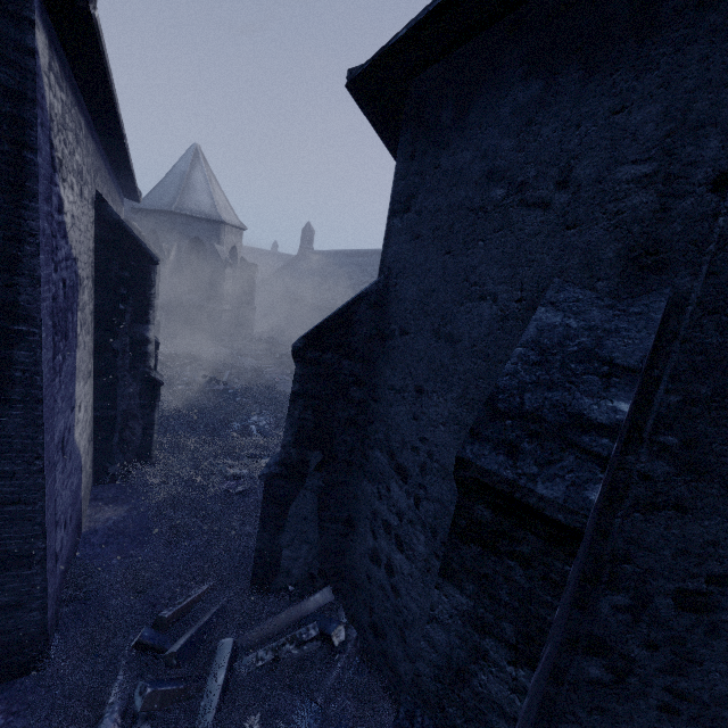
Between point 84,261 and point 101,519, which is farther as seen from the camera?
point 101,519

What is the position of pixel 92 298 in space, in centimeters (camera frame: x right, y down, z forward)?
(-501, -121, 672)

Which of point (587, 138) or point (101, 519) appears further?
point (101, 519)

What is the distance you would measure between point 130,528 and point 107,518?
57cm

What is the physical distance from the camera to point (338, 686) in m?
4.24

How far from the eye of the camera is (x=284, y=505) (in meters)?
5.09

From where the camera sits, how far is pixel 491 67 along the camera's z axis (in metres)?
3.26

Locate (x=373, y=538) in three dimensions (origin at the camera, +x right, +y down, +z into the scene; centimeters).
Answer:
(12, 224, 467)

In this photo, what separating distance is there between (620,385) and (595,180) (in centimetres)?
146

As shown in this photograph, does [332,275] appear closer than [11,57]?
No

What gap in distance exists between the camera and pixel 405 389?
165 inches

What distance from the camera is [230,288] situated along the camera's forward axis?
23.2 meters

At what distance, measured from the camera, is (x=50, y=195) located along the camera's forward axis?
3.63 meters

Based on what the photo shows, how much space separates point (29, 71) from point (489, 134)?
3.94 m

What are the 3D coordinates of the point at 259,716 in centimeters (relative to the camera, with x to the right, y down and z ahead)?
(-111, 376, 389)

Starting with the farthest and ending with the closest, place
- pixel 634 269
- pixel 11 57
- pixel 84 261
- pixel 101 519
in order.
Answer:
pixel 101 519
pixel 84 261
pixel 11 57
pixel 634 269

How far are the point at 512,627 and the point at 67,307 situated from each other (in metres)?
5.67

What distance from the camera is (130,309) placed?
726cm

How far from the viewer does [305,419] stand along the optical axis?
4.82 m

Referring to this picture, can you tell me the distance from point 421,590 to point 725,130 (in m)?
4.38

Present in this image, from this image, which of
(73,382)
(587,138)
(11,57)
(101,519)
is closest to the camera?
(587,138)

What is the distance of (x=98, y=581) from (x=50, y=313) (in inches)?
156

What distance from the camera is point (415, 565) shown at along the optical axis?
3.95 meters
